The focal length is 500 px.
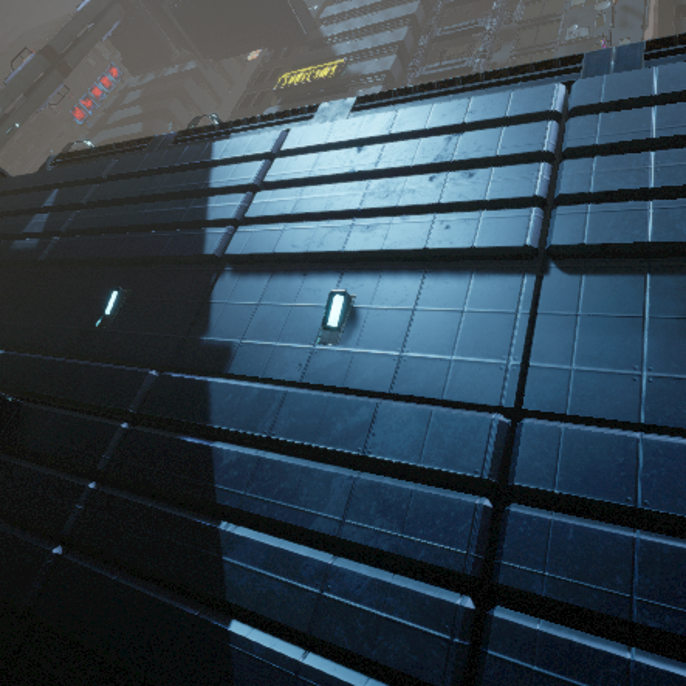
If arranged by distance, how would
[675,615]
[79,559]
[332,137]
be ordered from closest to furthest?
[675,615] → [79,559] → [332,137]

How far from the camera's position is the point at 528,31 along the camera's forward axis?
29.8 m

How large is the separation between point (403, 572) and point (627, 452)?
266 centimetres

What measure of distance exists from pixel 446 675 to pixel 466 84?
9.98 meters

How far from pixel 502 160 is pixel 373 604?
6.46m

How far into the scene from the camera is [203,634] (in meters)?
6.02

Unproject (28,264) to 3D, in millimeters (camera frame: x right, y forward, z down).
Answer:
(-7811, 13354, -2051)

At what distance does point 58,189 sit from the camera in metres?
14.9

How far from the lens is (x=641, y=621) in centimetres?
410

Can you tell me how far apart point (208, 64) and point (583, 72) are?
144ft

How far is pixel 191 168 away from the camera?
1219 centimetres

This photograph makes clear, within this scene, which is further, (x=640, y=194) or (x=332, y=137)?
(x=332, y=137)

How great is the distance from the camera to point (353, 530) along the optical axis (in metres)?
5.74

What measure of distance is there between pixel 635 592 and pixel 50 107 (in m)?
80.3

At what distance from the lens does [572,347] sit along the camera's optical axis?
5.72 meters

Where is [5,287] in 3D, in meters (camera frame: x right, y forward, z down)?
(-8.45, 13.55, -1.48)

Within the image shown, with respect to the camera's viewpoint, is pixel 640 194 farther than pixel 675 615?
Yes

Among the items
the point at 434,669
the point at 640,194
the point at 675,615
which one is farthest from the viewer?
the point at 640,194

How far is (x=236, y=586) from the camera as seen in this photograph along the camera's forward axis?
20.0 feet

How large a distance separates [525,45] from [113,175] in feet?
90.4

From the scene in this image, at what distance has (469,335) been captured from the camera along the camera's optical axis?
21.3 feet

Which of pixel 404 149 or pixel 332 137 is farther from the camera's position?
pixel 332 137

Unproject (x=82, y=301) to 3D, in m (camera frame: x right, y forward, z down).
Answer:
(-5.58, 11.47, -0.96)
